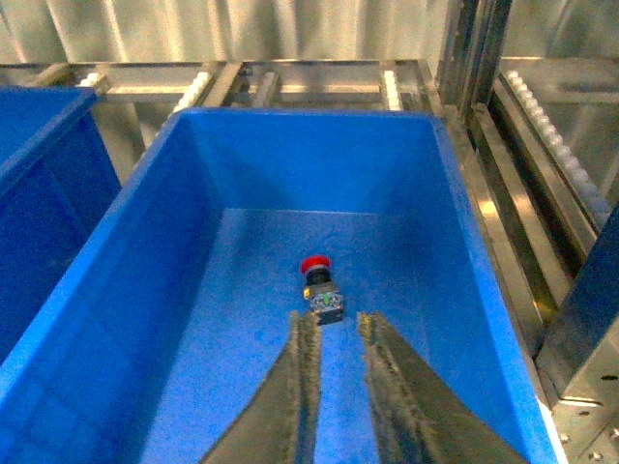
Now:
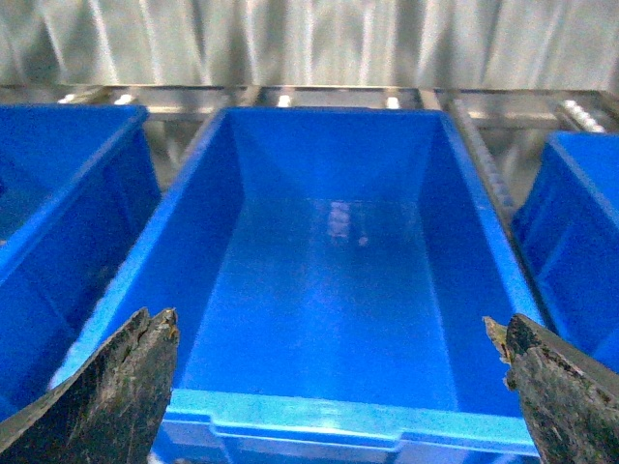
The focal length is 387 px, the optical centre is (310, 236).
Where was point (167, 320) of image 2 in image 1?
on the gripper
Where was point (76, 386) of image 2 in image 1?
on the gripper
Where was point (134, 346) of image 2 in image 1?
on the gripper
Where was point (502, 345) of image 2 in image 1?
on the gripper
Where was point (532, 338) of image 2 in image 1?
on the gripper
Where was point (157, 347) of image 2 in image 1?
on the gripper
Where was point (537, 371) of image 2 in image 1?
on the gripper
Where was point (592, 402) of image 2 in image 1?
on the gripper
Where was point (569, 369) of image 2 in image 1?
on the gripper
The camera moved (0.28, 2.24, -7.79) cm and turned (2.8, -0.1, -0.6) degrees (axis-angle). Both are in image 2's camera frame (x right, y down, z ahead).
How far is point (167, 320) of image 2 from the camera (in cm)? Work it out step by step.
Same point in image 1: it moves with the camera, so can't triangulate
Depth by eye ≈ 9.4 cm
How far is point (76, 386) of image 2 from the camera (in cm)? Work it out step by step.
Same point in image 1: it moves with the camera, so can't triangulate
Depth by eye ≈ 7.1 cm
